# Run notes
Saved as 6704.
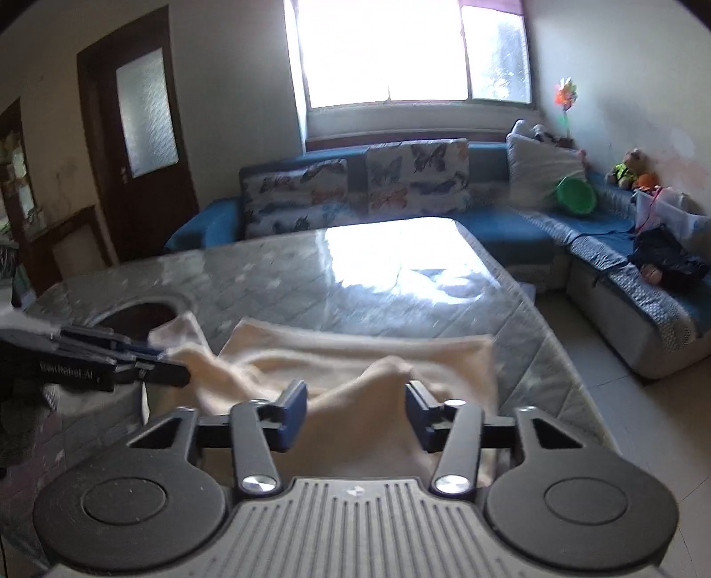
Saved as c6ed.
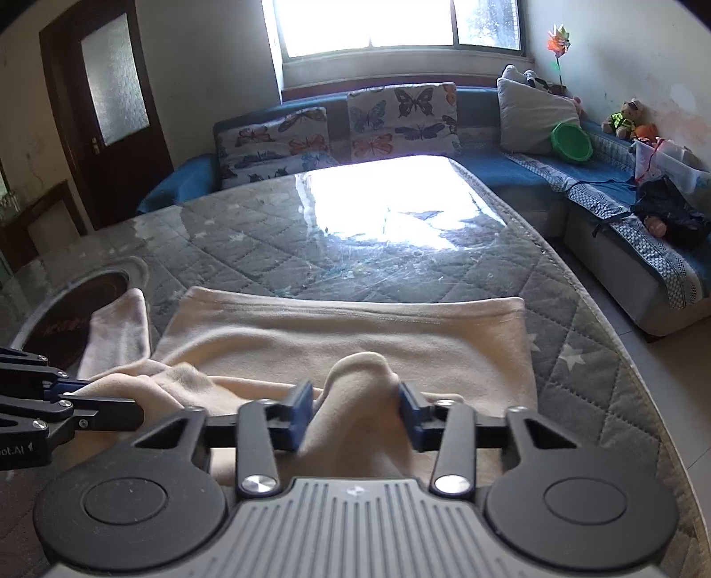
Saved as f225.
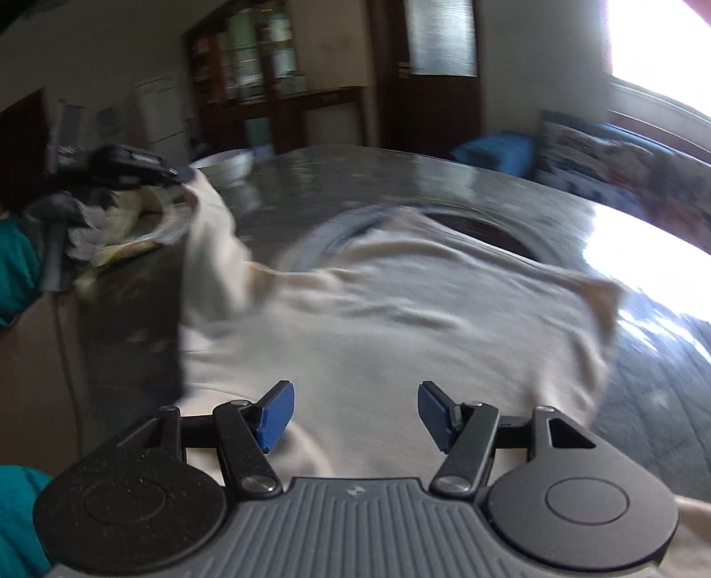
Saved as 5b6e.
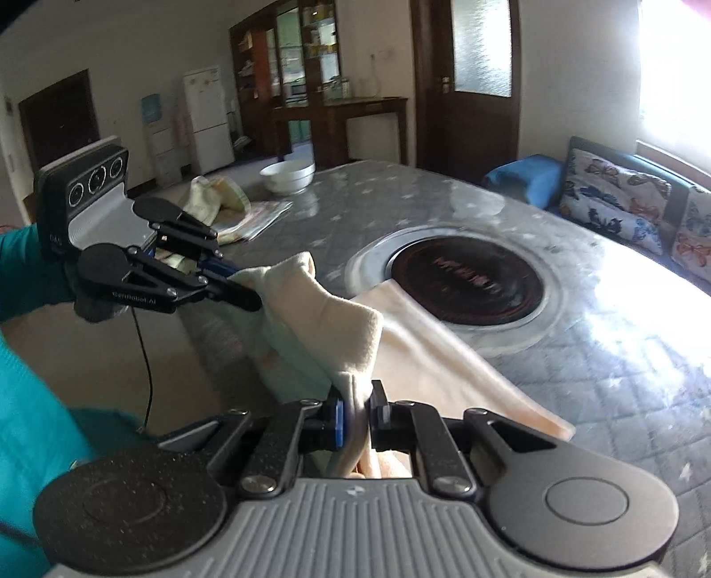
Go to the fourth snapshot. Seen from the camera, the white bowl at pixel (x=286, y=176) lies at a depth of 72.2 cm.
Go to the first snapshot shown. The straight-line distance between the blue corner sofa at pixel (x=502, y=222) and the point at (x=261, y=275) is 143.0 cm.
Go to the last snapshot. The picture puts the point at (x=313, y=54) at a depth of 266.0 cm.
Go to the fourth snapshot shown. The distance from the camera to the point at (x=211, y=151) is 358.3 cm.
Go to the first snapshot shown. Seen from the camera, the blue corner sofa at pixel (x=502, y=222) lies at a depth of 155.5 cm.
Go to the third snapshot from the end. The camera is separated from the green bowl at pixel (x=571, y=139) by 138.7 cm.
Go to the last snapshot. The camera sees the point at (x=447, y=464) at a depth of 6.4 cm.
